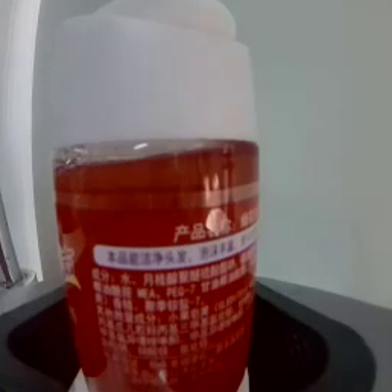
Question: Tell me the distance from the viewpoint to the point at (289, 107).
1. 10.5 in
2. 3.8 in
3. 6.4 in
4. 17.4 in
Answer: 1

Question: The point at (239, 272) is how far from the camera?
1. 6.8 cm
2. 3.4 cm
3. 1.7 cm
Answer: 1

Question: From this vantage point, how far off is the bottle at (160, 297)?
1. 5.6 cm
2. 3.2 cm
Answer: 1

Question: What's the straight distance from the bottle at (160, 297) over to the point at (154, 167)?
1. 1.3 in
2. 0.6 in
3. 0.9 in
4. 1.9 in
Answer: 1

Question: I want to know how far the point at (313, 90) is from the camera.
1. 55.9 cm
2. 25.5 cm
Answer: 2

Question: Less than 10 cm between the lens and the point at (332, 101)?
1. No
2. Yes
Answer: 1

